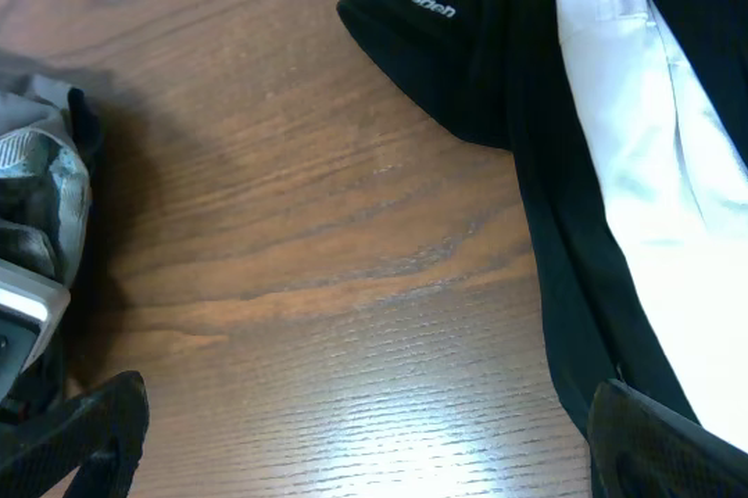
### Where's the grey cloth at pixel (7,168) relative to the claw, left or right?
For the grey cloth at pixel (7,168), it's left.

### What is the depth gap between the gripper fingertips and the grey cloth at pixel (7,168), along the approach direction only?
Roughly 15.4 centimetres.

